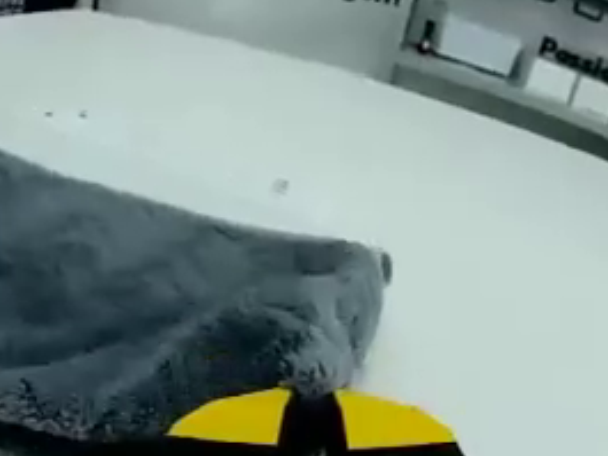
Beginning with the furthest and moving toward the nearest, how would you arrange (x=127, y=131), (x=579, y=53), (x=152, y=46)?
(x=579, y=53) > (x=152, y=46) > (x=127, y=131)

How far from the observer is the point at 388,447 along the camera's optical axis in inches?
3.32

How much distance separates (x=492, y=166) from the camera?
1.927 feet

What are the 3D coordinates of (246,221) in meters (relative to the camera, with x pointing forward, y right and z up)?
(0.326, -0.038, 0.004)

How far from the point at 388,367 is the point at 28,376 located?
16.2cm

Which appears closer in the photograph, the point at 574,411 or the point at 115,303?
the point at 115,303

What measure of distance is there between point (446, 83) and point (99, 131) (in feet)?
7.30

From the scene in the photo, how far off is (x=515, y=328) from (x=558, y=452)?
3.93 inches

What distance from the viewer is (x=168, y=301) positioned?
0.20 meters

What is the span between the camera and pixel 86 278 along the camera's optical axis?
0.20 metres

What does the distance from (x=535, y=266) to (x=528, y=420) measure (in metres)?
0.18

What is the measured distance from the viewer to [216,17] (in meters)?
2.46

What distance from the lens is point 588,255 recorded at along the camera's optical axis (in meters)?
0.41

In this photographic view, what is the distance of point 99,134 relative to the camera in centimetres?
39.3

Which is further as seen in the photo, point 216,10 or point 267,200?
point 216,10

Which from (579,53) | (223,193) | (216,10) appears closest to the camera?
(223,193)

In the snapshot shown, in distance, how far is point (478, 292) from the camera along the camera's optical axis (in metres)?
0.31

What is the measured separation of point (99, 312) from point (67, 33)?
74.0 cm

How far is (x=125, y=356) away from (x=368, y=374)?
0.377 feet

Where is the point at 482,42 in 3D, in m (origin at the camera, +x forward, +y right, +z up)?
(1.984, 0.820, 0.826)

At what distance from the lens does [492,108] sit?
7.609ft

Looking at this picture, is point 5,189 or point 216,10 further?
point 216,10

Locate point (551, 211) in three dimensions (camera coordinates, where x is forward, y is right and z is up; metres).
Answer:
(0.492, 0.276, 0.012)
